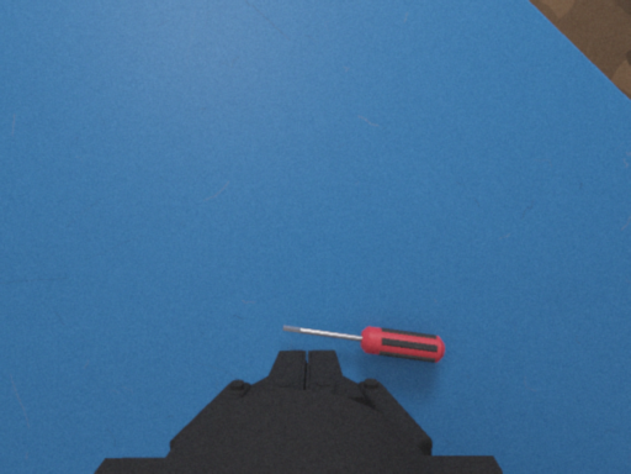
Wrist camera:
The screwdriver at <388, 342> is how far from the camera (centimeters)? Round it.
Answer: It's roughly 22 centimeters from the lens.
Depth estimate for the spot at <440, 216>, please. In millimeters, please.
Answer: It's about 224 millimeters away.
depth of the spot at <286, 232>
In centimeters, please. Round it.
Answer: Looks like 23 centimeters.
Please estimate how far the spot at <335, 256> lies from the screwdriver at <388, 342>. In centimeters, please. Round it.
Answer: Approximately 6 centimeters.
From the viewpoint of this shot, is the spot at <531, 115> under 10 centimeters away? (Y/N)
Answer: N
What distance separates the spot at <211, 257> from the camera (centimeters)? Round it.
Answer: Approximately 23 centimeters.
